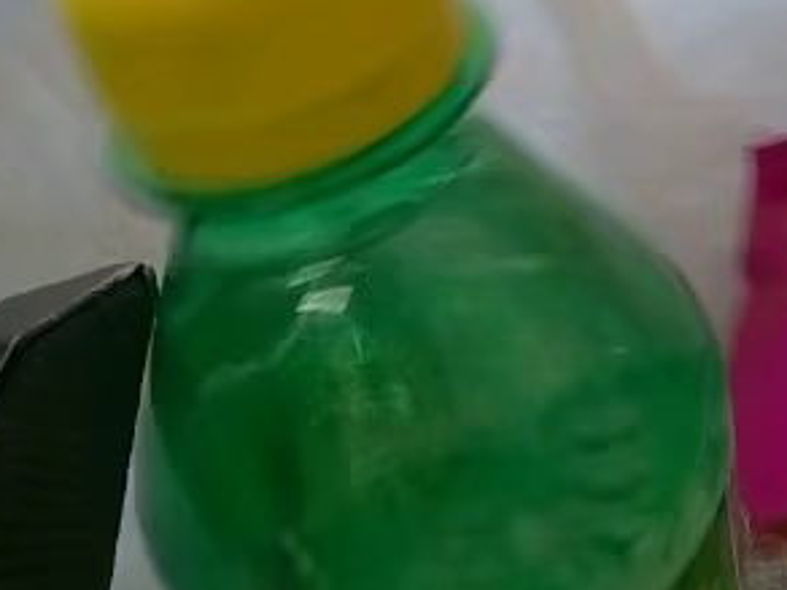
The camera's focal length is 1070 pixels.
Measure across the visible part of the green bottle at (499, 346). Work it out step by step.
Physical size ~ 5.7 cm
Edge pixels: (146, 404), (705, 313)
Size in the image = sqrt((705 - 146)**2 + (404 - 313)**2) = 566 px
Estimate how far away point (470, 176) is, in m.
0.094
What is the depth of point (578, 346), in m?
0.095
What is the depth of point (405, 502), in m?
0.090
